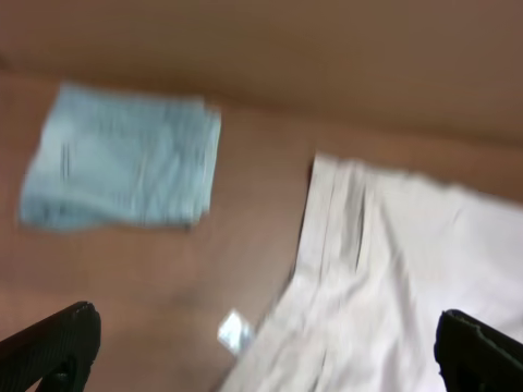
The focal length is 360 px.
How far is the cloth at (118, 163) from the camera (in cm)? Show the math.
Actual size: about 26.8 cm
Edges: (36, 153), (212, 176)
Apparent size = sqrt((212 - 36)^2 + (176 - 153)^2) = 177 px
Depth = focal length * actual size / apparent size = 360 * 26.8 / 177 = 54.5 cm
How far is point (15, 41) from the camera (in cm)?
57.3
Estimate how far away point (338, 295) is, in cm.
55.4
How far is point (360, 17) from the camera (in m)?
0.458
